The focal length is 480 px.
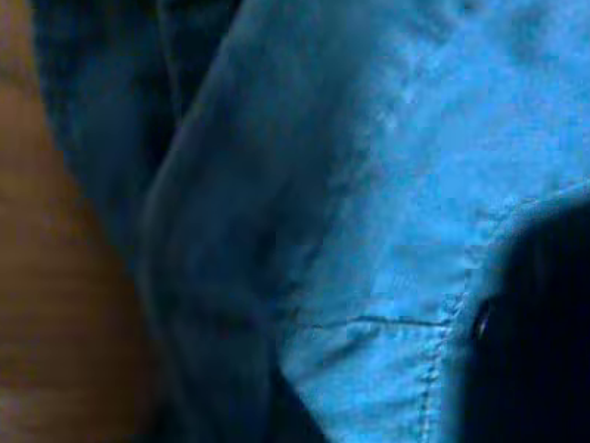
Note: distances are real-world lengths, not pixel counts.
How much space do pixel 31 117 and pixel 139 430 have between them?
2.48 inches

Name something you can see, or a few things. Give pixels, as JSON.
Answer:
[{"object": "shorts", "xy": [391, 154]}]

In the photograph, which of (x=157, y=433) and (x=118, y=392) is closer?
(x=157, y=433)

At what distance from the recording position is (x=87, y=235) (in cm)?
7.9

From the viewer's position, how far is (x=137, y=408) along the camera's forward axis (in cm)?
9.1

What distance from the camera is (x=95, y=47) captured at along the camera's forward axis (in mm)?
75

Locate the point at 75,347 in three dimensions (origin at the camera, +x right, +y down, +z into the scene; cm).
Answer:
(-3.9, 2.3, 8.1)

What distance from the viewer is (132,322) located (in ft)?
0.286

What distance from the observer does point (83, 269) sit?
7.9 centimetres

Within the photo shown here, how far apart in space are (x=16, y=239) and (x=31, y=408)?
0.030 meters

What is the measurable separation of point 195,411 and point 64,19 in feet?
0.216

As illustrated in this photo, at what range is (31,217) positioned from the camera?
0.237 ft

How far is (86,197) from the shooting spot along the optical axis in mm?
77

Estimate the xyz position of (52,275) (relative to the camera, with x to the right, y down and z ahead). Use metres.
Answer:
(-0.041, 0.009, 0.076)

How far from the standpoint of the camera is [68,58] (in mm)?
72

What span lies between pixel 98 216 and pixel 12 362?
2.8 cm
